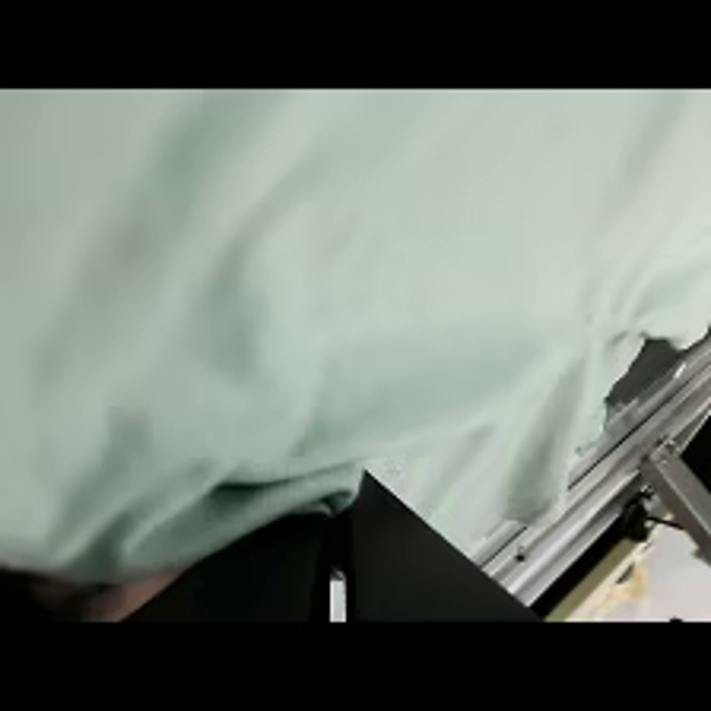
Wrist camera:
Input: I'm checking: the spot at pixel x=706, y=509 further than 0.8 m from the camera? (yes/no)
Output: no
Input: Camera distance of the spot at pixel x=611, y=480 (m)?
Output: Estimated at 0.500 m.
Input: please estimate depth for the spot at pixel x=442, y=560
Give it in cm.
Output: The spot at pixel x=442, y=560 sits about 12.2 cm away.
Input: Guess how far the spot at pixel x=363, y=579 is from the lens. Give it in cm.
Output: Roughly 12.7 cm.
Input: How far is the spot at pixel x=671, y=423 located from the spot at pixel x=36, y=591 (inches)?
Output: Estimated: 18.3 in.
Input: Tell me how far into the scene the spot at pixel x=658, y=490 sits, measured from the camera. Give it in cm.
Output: Somewhere near 53.0 cm.
